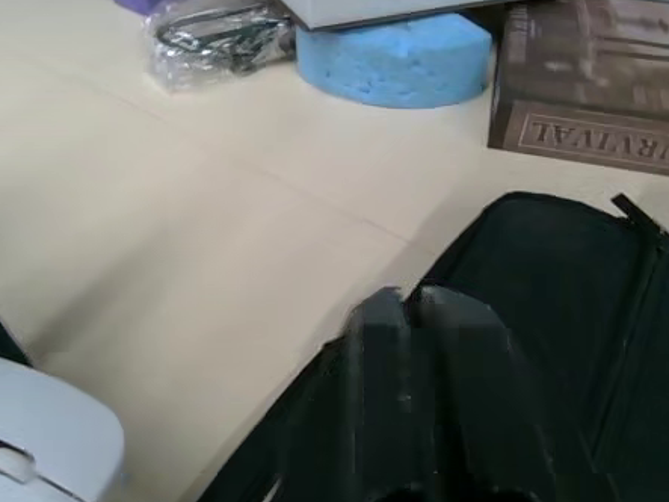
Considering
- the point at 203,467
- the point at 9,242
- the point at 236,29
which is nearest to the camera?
the point at 203,467

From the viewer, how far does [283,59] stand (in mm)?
452

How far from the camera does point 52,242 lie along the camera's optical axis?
32.1 centimetres

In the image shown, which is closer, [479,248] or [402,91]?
[479,248]

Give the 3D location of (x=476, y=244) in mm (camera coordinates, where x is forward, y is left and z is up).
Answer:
(284, -68, 3)

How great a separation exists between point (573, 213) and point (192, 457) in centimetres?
21.3

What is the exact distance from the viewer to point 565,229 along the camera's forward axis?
286 millimetres

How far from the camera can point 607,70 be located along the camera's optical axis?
14.93 inches

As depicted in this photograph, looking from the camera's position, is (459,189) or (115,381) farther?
(459,189)

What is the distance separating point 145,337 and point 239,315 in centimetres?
4.4

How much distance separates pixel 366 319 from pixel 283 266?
0.773ft

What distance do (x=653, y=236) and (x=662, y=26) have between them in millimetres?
232

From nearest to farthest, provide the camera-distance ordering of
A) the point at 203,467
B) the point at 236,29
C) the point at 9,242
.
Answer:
the point at 203,467
the point at 9,242
the point at 236,29

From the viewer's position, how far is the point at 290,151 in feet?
1.235

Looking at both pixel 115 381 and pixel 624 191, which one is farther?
pixel 624 191

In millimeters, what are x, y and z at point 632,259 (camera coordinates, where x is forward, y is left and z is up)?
(271, -139, -4)

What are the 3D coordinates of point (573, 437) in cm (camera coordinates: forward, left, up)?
(6.0, -2.5, -2.0)

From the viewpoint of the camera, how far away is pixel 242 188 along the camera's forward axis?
35.4 centimetres

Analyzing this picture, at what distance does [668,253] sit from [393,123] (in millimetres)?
194

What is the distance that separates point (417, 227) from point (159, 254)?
0.140m

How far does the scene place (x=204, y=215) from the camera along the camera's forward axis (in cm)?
33.7

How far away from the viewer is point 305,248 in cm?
31.9

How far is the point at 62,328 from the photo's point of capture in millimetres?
283
